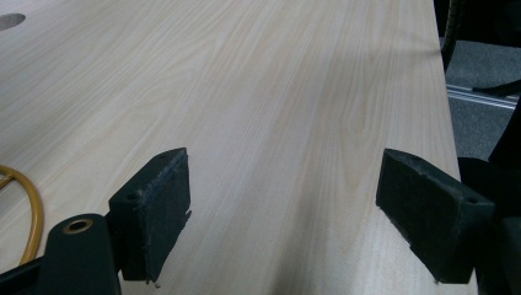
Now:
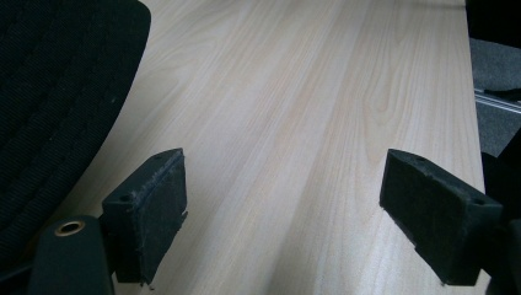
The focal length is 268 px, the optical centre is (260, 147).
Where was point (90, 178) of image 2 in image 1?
hidden
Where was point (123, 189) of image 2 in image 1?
on the gripper
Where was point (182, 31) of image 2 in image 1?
[160, 65]
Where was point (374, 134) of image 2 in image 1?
[352, 156]
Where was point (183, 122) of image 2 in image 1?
hidden
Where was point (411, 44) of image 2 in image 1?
[384, 60]
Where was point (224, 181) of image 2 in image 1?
[203, 218]
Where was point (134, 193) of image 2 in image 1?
on the gripper
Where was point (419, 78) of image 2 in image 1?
[394, 93]
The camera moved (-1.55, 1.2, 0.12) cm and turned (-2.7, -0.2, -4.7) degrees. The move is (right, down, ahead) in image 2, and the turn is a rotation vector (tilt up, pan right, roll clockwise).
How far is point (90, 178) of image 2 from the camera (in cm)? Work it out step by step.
In image 1: hidden, so can't triangulate
Depth ≈ 16.6 cm
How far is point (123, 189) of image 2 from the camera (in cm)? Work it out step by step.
In image 1: it moves with the camera, so can't triangulate
Depth ≈ 6.9 cm
